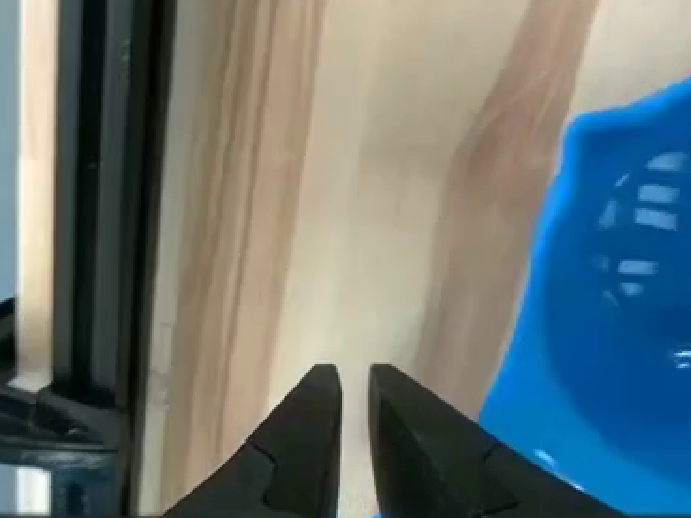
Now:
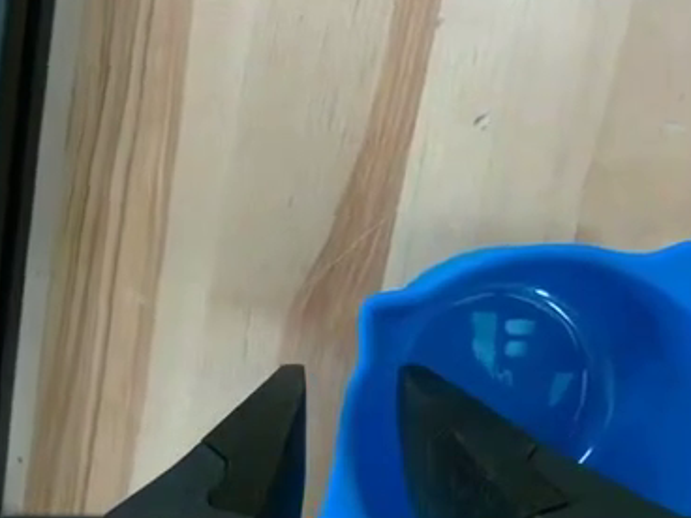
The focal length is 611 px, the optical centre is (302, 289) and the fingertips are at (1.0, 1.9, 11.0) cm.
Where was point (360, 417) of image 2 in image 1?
[552, 259]
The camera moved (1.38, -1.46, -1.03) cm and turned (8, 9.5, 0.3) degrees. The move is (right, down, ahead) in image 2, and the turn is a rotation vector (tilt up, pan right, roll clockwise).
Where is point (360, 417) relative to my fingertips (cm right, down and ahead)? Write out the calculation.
Same point in image 1: (552, 259)
Lens distortion: small
With the camera's turn undone = (552, 259) rotated by (-8, -9.5, -0.3) degrees = (441, 343)
Shift in x = 441 - 360 = 81 px
Pixels from centre = 441 - 302 = 139 px
Depth = (focal length * move right - pixels from centre * move ahead) / shift = (611 * 1.38 - 139 * (-1.03)) / 81 = (843.18 - (-143.17)) / 81 = 986.35 / 81 = 12.2 cm
Right of the camera = (x - centre x) * depth / focal length = (360 - 302) * 12.2 / 611 = 1.2 cm
Down from the camera = (y - centre y) * depth / focal length = (417 - 289) * 12.2 / 611 = 2.6 cm
Offset = (right, down, depth) - fingertips = (1.2, 2.6, 12.2) - (1.0, 1.9, 11.0) = (0.2, 0.7, 1.2) cm
Is that point where the fingertips would close? maybe
